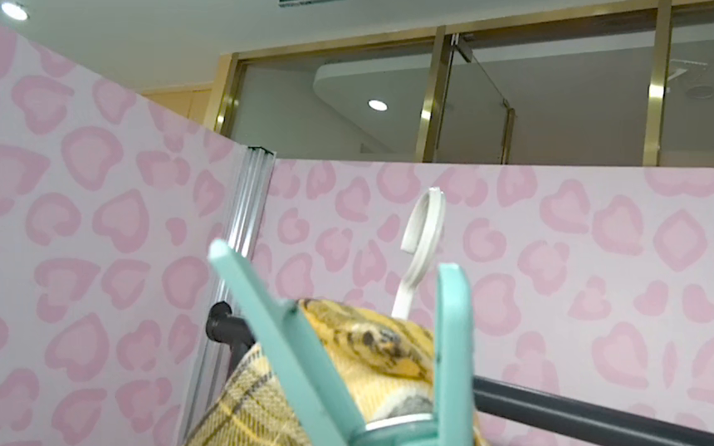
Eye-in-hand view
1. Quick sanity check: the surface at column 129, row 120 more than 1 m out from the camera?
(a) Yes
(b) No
(b)
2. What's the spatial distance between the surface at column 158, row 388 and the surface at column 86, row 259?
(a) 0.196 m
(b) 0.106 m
(a)
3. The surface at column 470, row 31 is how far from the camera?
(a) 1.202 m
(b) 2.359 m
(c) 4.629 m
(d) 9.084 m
(b)
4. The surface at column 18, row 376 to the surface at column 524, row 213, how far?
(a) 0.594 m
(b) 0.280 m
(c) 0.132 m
(a)
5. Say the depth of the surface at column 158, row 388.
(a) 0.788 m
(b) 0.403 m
(a)
